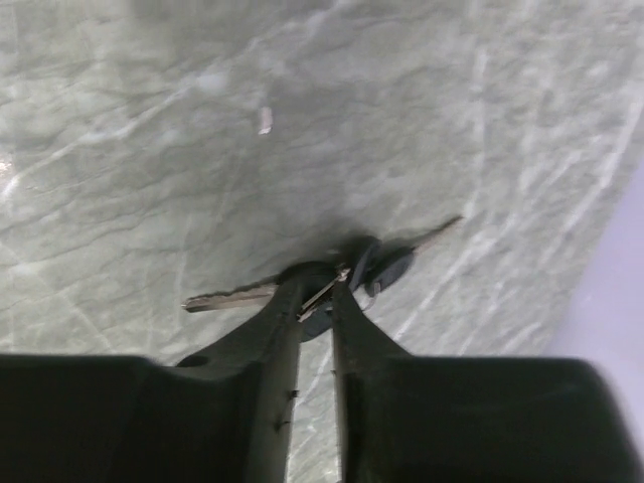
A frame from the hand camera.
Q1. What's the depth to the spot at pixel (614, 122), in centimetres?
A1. 22.5 centimetres or so.

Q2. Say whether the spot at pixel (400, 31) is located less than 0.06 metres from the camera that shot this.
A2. No

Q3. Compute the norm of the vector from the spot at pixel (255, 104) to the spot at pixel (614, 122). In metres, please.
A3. About 0.214 metres, straight-line.

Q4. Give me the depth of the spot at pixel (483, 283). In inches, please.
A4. About 9.7 inches from the camera.

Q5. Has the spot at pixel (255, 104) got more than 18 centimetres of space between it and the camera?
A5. No

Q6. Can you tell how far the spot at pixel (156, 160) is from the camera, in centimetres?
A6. The spot at pixel (156, 160) sits about 11.6 centimetres away.

